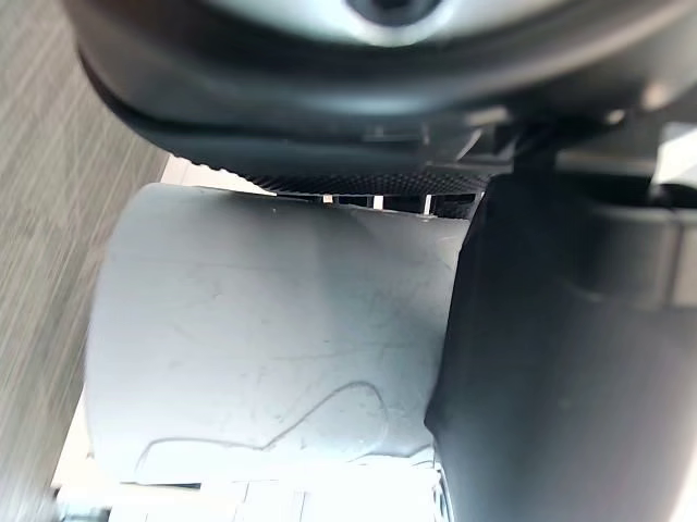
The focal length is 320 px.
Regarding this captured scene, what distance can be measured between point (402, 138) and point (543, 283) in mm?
30

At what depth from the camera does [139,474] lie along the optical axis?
6.4cm

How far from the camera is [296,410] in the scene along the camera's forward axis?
0.063 meters

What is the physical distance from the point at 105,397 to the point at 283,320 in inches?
1.40

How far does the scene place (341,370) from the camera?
0.064 m

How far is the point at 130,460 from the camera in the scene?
63 mm

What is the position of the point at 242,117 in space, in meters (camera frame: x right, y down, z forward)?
(-0.018, -0.024, 0.049)

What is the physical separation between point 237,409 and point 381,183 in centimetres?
5.5

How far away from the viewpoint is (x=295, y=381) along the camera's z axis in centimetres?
6.2

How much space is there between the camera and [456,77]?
0.041 meters

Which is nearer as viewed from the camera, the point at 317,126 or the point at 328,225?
the point at 317,126

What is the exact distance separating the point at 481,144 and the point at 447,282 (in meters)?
0.029

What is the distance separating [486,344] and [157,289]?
2.39 inches

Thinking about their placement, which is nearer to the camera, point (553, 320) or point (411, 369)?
point (553, 320)

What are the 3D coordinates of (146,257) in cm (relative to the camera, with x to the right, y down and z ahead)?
(-4.2, -0.4, 6.3)

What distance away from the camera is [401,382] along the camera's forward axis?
0.066m

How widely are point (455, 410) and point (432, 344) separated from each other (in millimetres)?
13

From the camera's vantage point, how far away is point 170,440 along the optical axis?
63mm

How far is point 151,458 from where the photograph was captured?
0.064 m

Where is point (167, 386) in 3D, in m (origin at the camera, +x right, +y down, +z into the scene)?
(-0.037, 0.020, 0.061)
